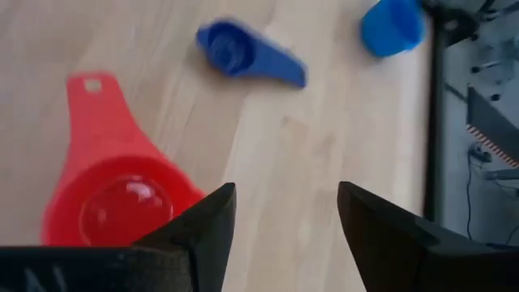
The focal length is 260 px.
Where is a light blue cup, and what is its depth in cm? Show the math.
Position in the image: (392, 23)
Endpoints: (361, 28), (424, 28)
Apparent span = 424 - 361 = 63 px
Real span ≈ 8.6 cm
Depth = focal length · real span / apparent span = 260 · 8.6 / 63 = 35.5 cm
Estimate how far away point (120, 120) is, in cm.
15.3
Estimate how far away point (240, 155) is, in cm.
24.3
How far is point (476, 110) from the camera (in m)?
2.443
